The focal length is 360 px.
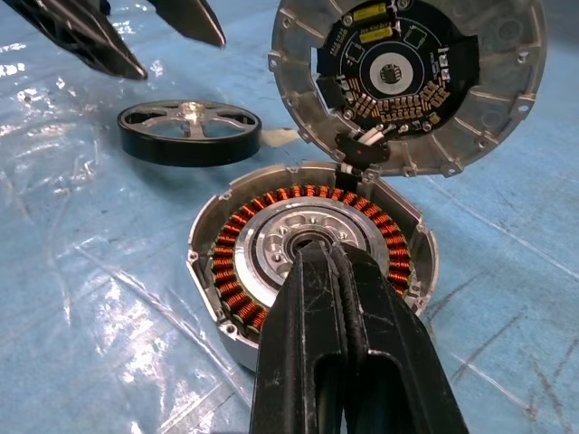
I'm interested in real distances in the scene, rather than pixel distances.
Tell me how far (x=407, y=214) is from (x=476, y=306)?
5.0 centimetres

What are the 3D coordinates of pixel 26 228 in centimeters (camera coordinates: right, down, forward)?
(-13.9, 0.4, 19.1)

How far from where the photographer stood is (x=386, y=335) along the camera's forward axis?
6.2cm

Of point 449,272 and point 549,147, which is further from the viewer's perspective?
point 549,147

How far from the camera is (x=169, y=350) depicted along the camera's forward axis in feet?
0.48

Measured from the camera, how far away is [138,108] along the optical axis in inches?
8.61

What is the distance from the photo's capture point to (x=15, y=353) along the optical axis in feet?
0.48

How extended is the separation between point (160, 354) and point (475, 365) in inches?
4.81

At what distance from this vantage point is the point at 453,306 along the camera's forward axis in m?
0.15

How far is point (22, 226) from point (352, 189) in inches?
6.93

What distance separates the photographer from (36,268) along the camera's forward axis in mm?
174

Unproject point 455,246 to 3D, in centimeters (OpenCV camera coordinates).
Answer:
(8.2, 1.3, 17.4)

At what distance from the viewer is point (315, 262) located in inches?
3.16

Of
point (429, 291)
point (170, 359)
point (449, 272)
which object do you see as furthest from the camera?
point (449, 272)

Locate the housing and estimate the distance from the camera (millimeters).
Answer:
(273, 237), 142 millimeters

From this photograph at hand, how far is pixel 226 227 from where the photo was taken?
0.15 meters

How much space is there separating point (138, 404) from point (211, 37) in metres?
0.19

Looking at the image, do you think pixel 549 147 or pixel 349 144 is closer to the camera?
pixel 349 144
